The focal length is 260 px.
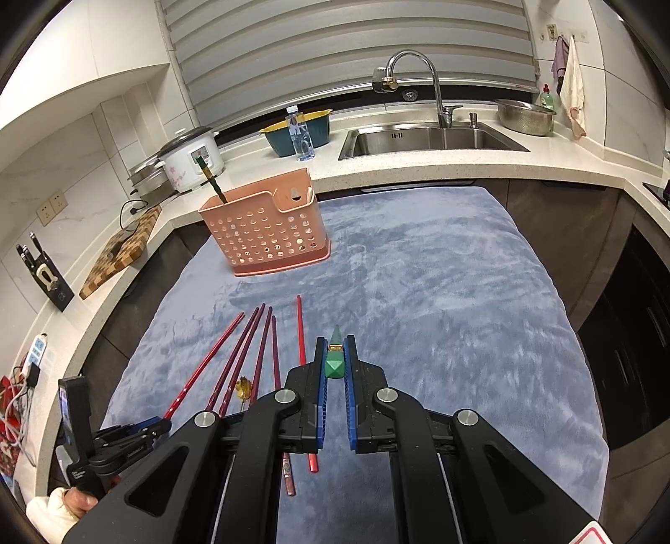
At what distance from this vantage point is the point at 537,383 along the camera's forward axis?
0.618 ft

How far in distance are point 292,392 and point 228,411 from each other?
24.4cm

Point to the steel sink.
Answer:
(431,141)

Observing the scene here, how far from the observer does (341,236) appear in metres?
0.46

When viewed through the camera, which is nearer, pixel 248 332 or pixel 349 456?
pixel 349 456

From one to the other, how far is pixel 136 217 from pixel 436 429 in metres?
1.33

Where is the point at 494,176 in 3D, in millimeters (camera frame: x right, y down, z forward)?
(379, -252, 505)

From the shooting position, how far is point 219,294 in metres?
0.43

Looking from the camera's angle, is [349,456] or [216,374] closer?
[349,456]

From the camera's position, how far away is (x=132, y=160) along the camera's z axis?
0.90 m

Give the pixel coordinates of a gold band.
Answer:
[207,171]

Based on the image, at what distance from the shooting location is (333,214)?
20.78 inches

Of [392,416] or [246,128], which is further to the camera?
[246,128]

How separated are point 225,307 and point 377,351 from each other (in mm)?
256

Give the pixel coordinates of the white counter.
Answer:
(255, 163)

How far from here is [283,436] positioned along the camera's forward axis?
6.4 centimetres

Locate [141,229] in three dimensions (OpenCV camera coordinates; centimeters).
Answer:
(-63.6, -16.9, 65.7)

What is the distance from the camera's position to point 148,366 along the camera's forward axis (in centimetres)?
33.0

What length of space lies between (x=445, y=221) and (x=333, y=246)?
20.1cm

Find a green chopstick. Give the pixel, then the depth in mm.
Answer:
(335, 364), 109 mm

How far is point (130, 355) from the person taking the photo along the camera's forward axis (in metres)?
0.53
